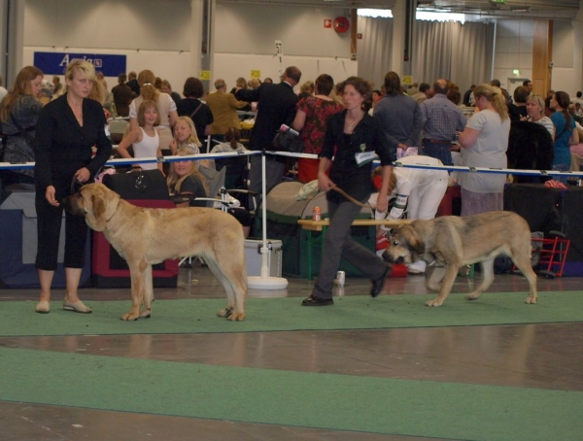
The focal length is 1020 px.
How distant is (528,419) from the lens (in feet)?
15.7

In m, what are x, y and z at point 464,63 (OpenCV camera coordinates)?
(5.63, -5.10, 33.00)

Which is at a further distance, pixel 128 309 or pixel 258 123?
pixel 258 123

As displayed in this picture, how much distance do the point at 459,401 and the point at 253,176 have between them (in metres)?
5.42

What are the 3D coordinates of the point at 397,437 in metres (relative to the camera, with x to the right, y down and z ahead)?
(0.46, 0.94, 4.41)

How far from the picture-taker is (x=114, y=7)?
1001 inches

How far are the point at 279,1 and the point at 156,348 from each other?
72.8ft

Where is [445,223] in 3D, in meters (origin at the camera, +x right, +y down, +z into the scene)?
(1.23, 0.03, 8.13)

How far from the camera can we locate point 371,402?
16.4ft

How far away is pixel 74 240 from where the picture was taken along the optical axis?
7012mm

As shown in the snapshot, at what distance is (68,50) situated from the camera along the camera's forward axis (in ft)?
79.2

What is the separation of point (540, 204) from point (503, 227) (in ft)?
6.47

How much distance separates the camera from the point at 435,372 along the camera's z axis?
5777mm

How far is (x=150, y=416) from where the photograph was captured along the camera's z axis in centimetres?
459

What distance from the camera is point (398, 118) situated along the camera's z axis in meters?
10.5

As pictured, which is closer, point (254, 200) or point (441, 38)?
point (254, 200)

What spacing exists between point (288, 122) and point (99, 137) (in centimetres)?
340

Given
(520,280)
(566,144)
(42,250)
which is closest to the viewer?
(42,250)

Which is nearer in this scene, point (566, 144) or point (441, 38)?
point (566, 144)

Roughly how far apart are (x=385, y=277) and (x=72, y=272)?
249 centimetres

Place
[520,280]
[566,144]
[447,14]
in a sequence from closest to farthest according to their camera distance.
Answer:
[520,280]
[566,144]
[447,14]

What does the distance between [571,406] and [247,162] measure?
27.8 ft

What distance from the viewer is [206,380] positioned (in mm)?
5336
